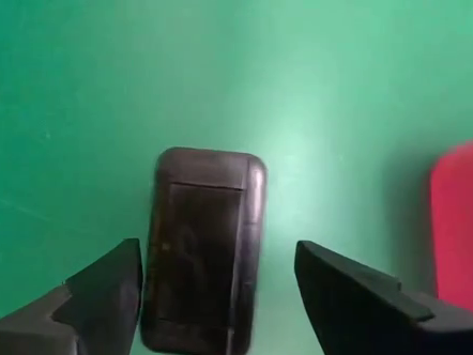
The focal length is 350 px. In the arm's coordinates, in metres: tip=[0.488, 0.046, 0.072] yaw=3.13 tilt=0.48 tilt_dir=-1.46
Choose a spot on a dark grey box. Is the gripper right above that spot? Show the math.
Dark grey box: at (203, 251)
Spot straight below the gripper: (220, 253)
Error right in the image ~ -0.005 m
Error up in the image ~ 0.002 m
Image right, in the arm's axes = (cos(yaw), sin(yaw)) = (cos(3.13), sin(3.13)) = (-1.000, 0.012)
Image up, in the arm's axes = (-sin(yaw), cos(yaw)) = (-0.012, -1.000)
Move = error right * image right + error up * image up = -0.005 * (-1.000, 0.012) + 0.002 * (-0.012, -1.000) = (0.005, -0.002) m
Target = tip + move = (0.488, 0.046) + (0.005, -0.002) = (0.493, 0.044) m
Length of the move = sqrt(0.005**2 + (-0.002)**2) = 0.005 m
Lined up (within 0.02 m)? 0.005 < 0.02, so yes
